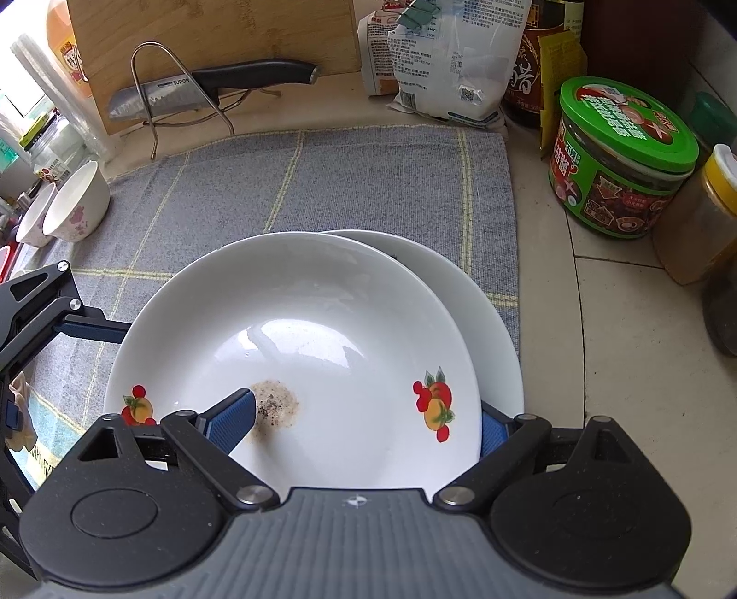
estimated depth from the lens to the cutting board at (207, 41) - 22.6 cm.
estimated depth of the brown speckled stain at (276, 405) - 15.5 cm.
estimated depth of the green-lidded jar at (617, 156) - 13.2 cm.
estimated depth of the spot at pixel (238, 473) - 6.3 cm.
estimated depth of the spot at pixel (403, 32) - 20.1 cm.
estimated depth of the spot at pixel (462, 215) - 21.5 cm.
